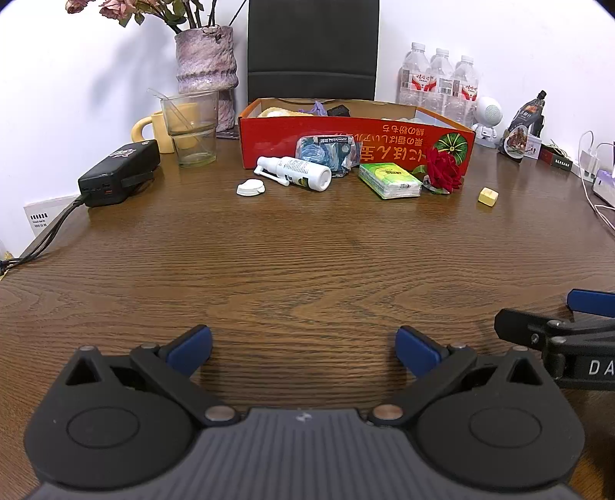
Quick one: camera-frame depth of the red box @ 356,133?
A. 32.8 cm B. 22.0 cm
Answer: A.
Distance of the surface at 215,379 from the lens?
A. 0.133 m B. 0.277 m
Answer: A.
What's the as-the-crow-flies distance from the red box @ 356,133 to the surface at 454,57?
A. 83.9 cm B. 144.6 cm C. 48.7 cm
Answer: C.
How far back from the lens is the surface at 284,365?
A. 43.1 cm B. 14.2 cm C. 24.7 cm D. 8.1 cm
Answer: B.
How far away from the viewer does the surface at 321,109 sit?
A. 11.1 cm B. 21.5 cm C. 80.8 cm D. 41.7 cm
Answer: D.
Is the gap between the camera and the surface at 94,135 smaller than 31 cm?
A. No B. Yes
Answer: A.
